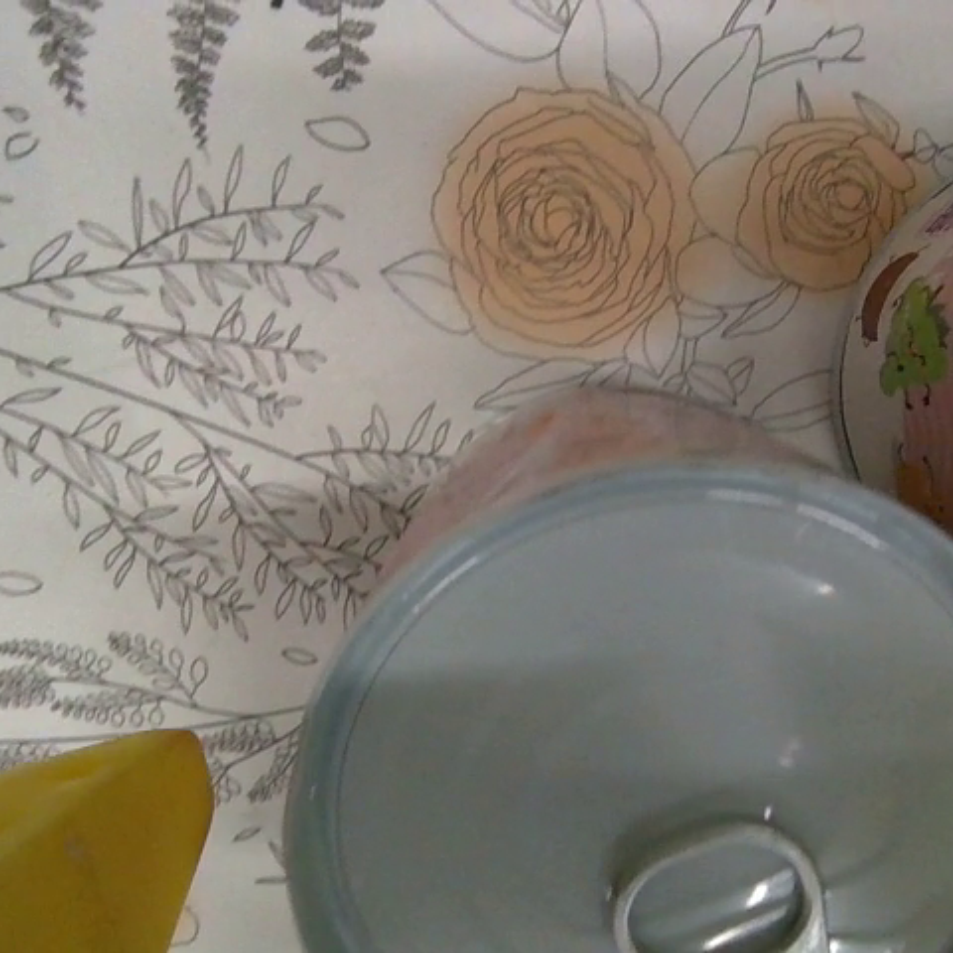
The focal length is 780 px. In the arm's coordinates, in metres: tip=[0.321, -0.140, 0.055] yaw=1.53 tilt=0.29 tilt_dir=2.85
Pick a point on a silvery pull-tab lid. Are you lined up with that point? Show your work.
Silvery pull-tab lid: pixel (727, 888)
Where the gripper would land: (593, 760)
Error right in the image ≈ 0.011 m
Error up in the image ≈ -0.004 m
Image right, in the arm's axes = (cos(yaw), sin(yaw)) = (cos(1.53), sin(1.53)) = (0.041, 0.999)
Image up, in the arm's axes = (-sin(yaw), cos(yaw)) = (-0.999, 0.041)
Move = error right × image right + error up × image up = 0.011 × (0.041, 0.999) + (-0.004) × (-0.999, 0.041) = (0.004, 0.011) m
New position = tip + move = (0.321, -0.140) + (0.004, 0.011) = (0.325, -0.129) m
Distance to move = √(0.004² + 0.011²) = 0.012 m
Lined up (within 0.02 m)? 0.012 < 0.02, so yes
